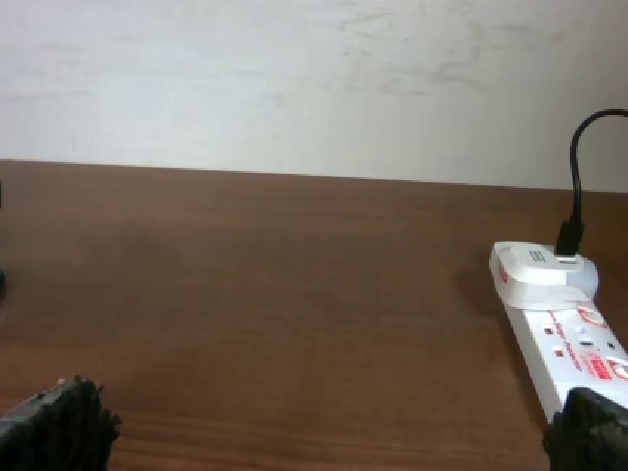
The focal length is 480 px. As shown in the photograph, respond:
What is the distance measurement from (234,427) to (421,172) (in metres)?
0.426

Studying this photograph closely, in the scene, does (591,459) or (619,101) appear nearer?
(591,459)

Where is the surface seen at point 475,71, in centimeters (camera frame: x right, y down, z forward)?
(18.8, -19.1, 54.9)

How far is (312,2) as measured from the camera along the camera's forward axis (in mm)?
527

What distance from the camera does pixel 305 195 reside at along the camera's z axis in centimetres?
57.8

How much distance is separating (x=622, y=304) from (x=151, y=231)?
0.446 meters

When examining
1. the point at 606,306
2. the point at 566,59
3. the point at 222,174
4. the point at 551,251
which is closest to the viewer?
the point at 551,251

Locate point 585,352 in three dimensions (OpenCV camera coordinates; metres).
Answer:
(0.181, 0.078, 0.311)

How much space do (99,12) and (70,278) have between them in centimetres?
32.2

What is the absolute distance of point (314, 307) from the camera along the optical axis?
1.278 feet

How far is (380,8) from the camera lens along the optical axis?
525mm

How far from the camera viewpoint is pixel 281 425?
29.0 centimetres

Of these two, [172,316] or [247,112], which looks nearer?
[172,316]

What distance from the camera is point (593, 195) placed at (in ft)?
1.970

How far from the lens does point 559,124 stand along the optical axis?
57.1 cm

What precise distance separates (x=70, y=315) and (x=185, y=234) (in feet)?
0.464

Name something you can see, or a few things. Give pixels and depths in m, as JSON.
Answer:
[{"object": "socket", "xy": [575, 338], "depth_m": 0.322}]

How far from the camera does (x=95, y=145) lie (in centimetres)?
63.4
